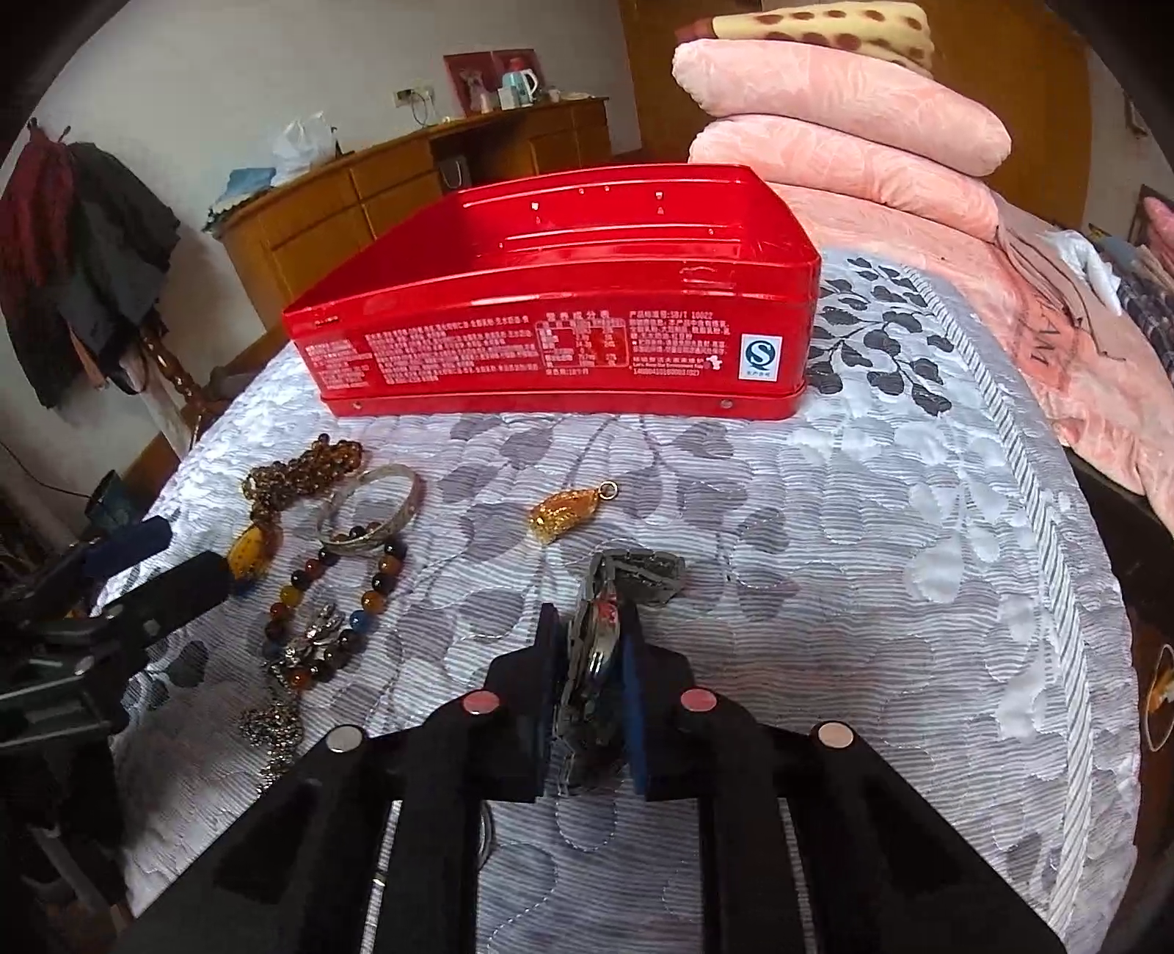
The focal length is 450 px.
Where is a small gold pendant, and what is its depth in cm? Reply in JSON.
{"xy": [564, 508], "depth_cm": 15.2}
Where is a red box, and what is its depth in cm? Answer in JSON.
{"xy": [625, 289], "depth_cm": 14.1}
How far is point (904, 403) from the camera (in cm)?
16.7
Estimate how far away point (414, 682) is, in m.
0.12
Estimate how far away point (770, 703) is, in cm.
10.5
